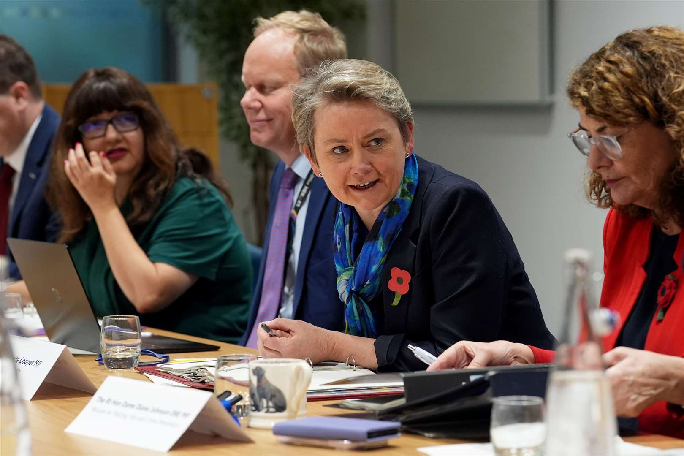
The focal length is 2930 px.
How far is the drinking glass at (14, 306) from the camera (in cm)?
539.4
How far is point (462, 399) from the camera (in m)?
4.406
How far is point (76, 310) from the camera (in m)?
5.142
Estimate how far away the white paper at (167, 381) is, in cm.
479.0
